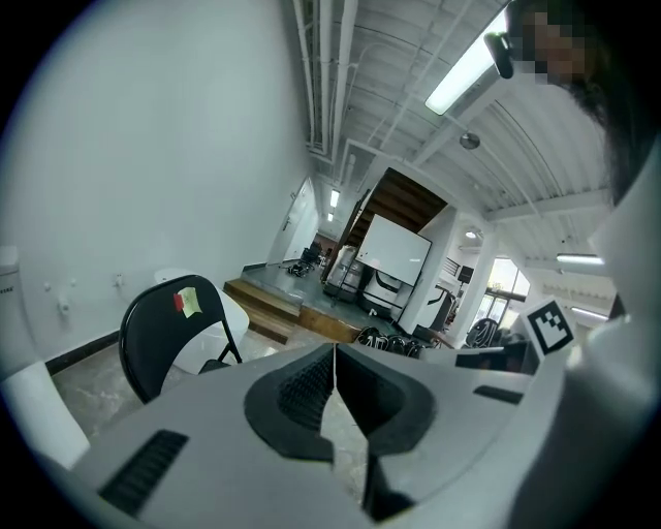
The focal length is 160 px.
Length of the straight line joining the point at (333, 125) and the point at (222, 141)? (Unit: metres) A rough figure will do. Answer in JSON.
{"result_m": 1.5}
Can you tell how far the point at (427, 160) is from the camera? (Unit: metres) A rough figure will do. Answer in JSON.
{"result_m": 1.9}
Not the pixel distance, the real one: how far is the point at (368, 268) from the point at (228, 209)? (Unit: metres) A rough figure will do. Answer in JSON.
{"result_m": 2.7}
Measure how much further back the point at (368, 268) is relative to the point at (333, 125). (Unit: metres) A rough figure will do. Answer in JSON.
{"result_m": 1.7}
Quick check: how far is the point at (425, 192) from the point at (427, 160)? (Unit: metres) A rough figure will do. Answer in JSON.
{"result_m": 0.6}
When you look at this picture and think about how far things are from the camera, which would you say is nearer, the point at (228, 209) or the point at (308, 175)? Answer in JSON.
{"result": "point at (228, 209)"}
What's the camera's distance to the point at (425, 192)? (Unit: metres) A rough figure will do. Answer in JSON.
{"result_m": 2.4}
How far from the camera would you say the point at (222, 141) is? (Unit: metres) A rough figure will do. Answer in JSON.
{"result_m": 0.8}
